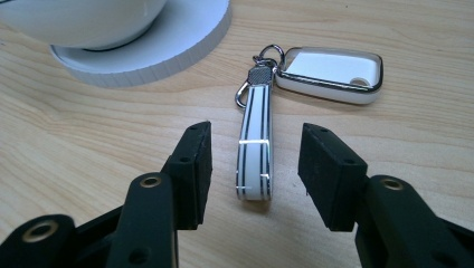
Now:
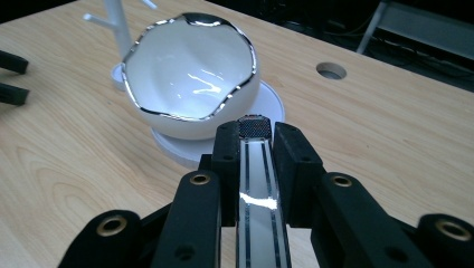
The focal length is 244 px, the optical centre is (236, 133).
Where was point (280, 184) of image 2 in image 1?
on the gripper
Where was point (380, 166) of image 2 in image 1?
[367, 24]
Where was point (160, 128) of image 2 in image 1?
[38, 32]
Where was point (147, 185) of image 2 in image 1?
[60, 122]
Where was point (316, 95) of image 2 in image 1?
out of view
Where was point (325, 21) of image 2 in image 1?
out of view
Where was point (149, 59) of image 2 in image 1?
out of view
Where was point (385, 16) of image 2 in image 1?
out of view
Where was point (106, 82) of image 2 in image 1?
out of view
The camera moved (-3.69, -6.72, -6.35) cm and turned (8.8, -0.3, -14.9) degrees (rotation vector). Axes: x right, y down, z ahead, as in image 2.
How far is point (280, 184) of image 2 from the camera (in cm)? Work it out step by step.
Match in image 1: it moves with the camera, so can't triangulate
Estimated depth ≈ 9.0 cm
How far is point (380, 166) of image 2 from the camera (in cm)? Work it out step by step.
Match in image 1: (367, 24)
Lens distortion: small
With the camera's turn undone = (367, 24) rotated by (-8.8, 0.3, 14.9) degrees = (381, 101)
Parallax in y = 101 - 166 = -65 px
Pixels from centre = 101 - 133 = -32 px
Depth = (focal length × move down - pixels from centre × move ahead) / parallax = (244 × (-6.72) - (-32) × (-6.35)) / (-65) = (-1639.68 - 203.2) / (-65) = -1842.88 / (-65) = 28.4 cm
